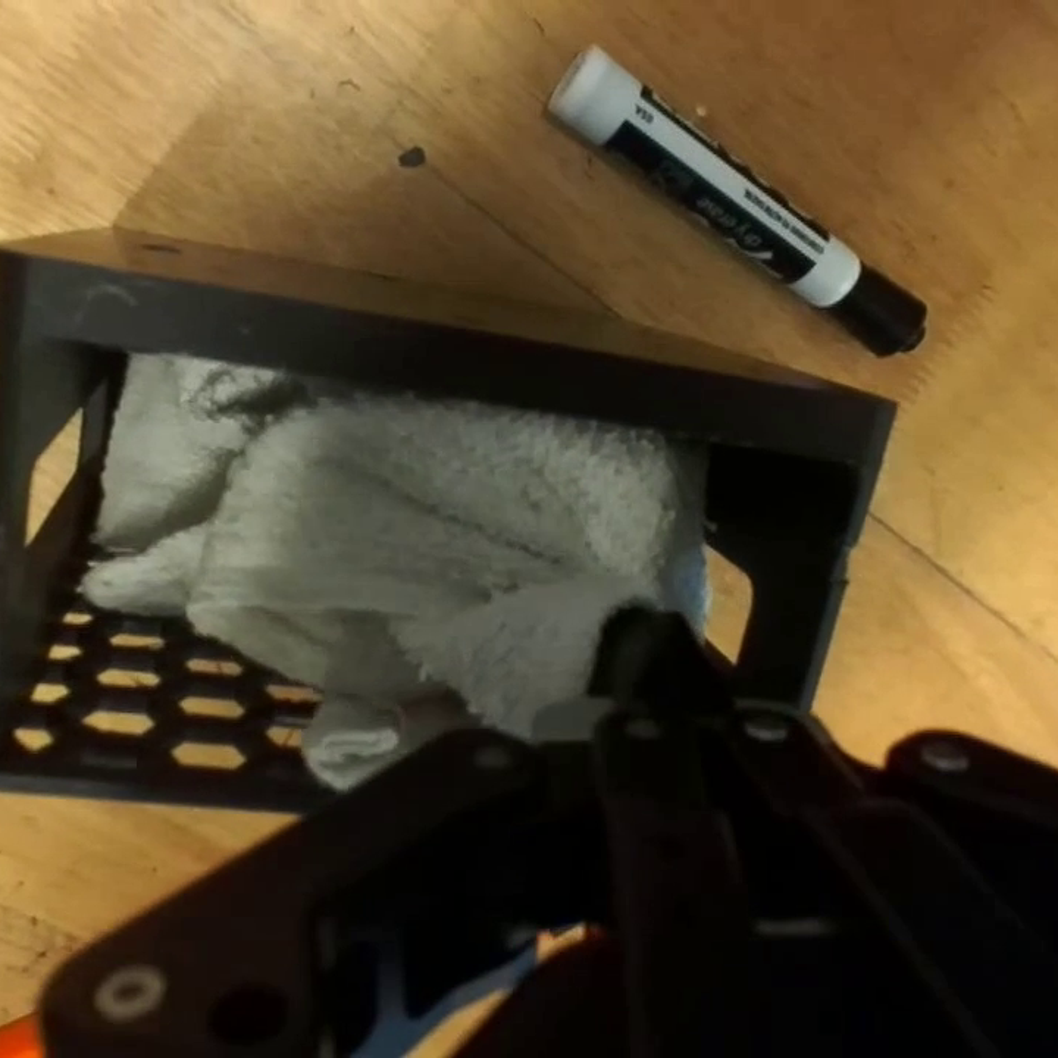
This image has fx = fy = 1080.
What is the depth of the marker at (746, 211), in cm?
28.9
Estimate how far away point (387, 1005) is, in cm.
10.4
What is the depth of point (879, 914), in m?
0.089
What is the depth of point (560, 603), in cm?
16.9
